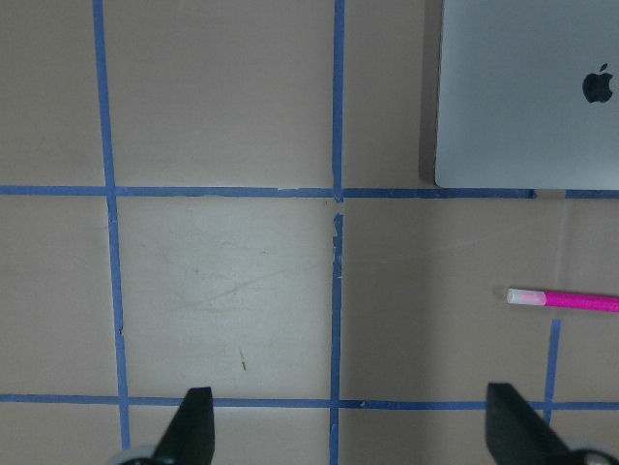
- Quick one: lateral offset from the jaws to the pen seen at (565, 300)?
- Right 254 mm
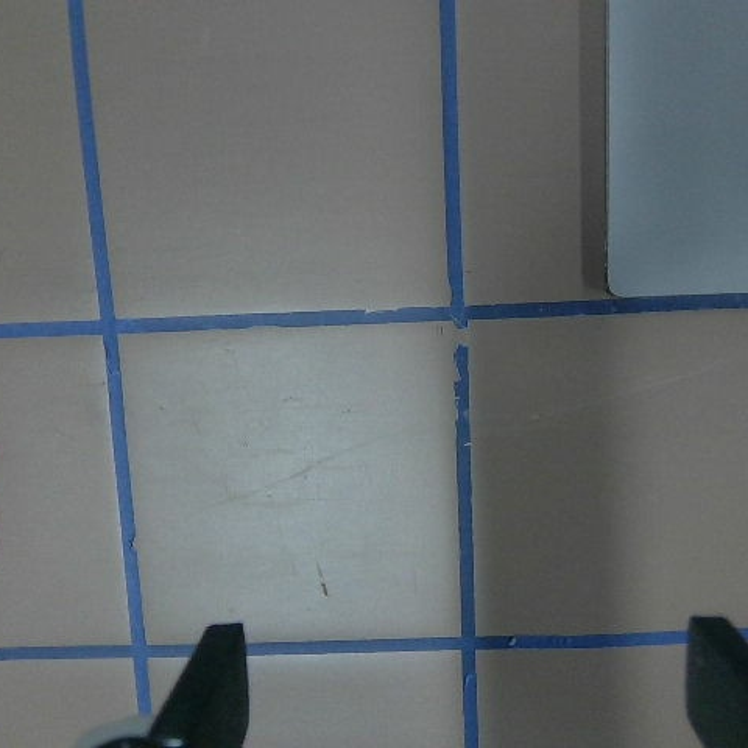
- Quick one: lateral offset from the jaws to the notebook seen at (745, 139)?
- Right 201 mm
